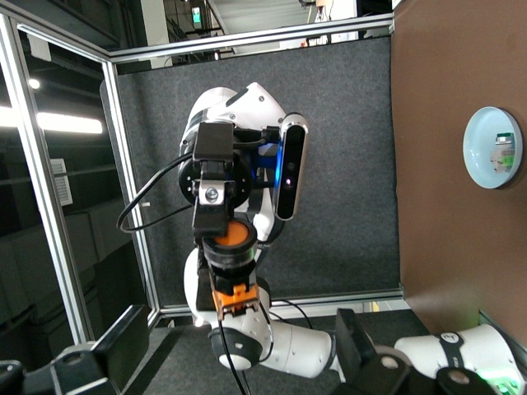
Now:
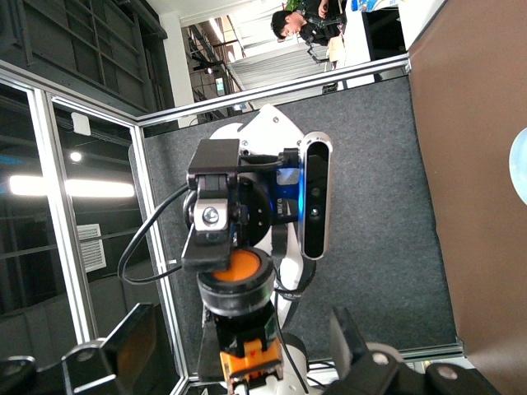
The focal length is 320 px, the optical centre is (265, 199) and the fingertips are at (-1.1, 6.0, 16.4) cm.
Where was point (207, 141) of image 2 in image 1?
[205, 124]
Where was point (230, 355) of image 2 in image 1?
[223, 293]
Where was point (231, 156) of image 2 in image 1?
[227, 144]
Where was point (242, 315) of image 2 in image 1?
[234, 268]
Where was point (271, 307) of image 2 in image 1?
[254, 263]
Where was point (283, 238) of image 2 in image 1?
[259, 197]
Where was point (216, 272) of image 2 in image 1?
[216, 238]
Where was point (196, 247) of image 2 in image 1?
[200, 217]
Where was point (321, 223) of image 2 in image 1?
[293, 191]
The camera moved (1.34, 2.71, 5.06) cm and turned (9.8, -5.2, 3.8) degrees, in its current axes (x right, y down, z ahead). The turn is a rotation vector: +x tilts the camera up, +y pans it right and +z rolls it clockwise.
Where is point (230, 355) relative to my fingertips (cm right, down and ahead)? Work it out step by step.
Same point in image 1: (223, 293)
Lens distortion: small
Without the rotation = (223, 293) rotated by (-9.8, 5.2, -3.8) degrees = (259, 357)
Disparity in x = 259 - 230 = 29 px
Pixels from centre = 259 - 265 = -6 px
Depth = (focal length · move right - pixels from centre · move ahead) / disparity = (320 · 1.34 - (-6) · 5.06) / 29 = (428.8 - (-30.36)) / 29 = 459.16 / 29 = 15.8 cm
Right of the camera = (x - centre x) · depth / focal length = (230 - 265) · 15.8 / 320 = -1.7 cm
Down from the camera = (y - centre y) · depth / focal length = (355 - 199) · 15.8 / 320 = 7.7 cm
From the fingertips = (right, down, depth) - fingertips = (-1.7, 7.7, 15.8) - (-1.1, 6.0, 16.4) = (-0.6, 1.7, -0.6) cm
Between the fingers? maybe
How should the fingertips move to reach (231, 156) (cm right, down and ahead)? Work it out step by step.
Same point in image 1: (227, 144)
Lens distortion: small
Without the rotation = (227, 144) rotated by (-9.8, 5.2, -3.8) degrees = (255, 201)
Disparity in y = 201 - 156 = 45 px
Pixels from centre = 201 - 199 = 2 px
Depth = (focal length · move down - pixels from centre · move ahead) / disparity = (320 · 2.71 - 2 · 5.06) / 45 = (867.2 - 10.12) / 45 = 857.08 / 45 = 19.0 cm
Right of the camera = (x - centre x) · depth / focal length = (231 - 265) · 19.0 / 320 = -2.0 cm
Down from the camera = (y - centre y) · depth / focal length = (156 - 199) · 19.0 / 320 = -2.6 cm
From the fingertips = (right, down, depth) - fingertips = (-2.0, -2.6, 19.0) - (-1.1, 6.0, 16.4) = (-0.9, -8.6, 2.6) cm
Between the fingers? no
